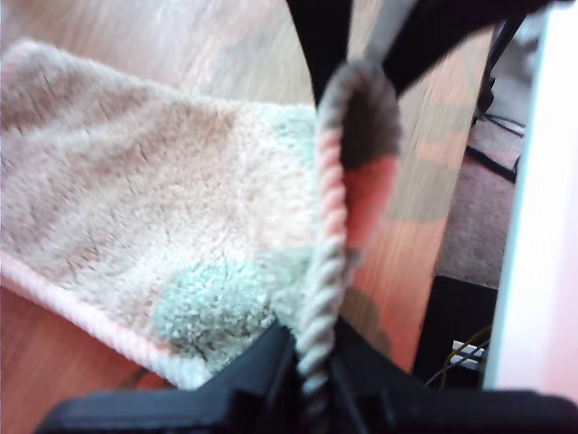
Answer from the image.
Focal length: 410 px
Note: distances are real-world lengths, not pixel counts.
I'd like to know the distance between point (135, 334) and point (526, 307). It's about 17.4 centimeters.
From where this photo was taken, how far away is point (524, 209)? The depth is 20.5 centimeters.
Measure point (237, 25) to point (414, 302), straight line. That's roughly 21.0 centimeters.
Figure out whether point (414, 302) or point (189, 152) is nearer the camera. Closer: point (414, 302)
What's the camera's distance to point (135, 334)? Point (135, 334) sits about 18.0 centimeters away.
